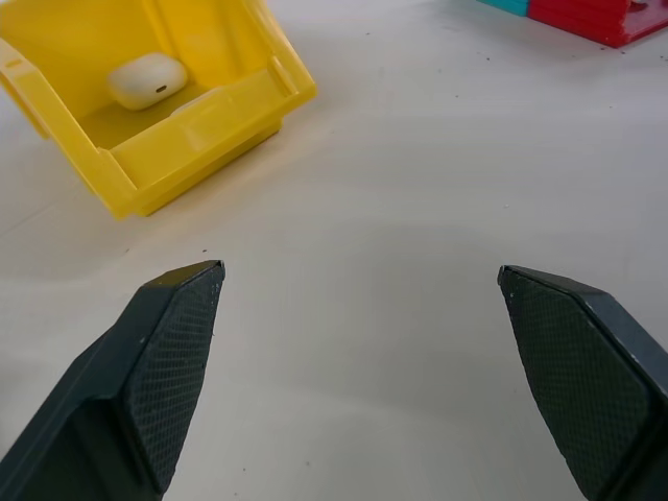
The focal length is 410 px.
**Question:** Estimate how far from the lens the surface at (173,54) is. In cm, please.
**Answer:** About 29.5 centimeters

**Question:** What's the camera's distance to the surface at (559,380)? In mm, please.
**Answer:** About 75 millimeters

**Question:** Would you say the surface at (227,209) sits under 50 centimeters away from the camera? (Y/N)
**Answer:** Y

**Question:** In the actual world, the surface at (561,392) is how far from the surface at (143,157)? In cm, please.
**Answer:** About 18.1 centimeters

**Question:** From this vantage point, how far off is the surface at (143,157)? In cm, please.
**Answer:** About 18.4 centimeters

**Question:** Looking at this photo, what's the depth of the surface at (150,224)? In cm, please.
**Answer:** About 20.4 centimeters

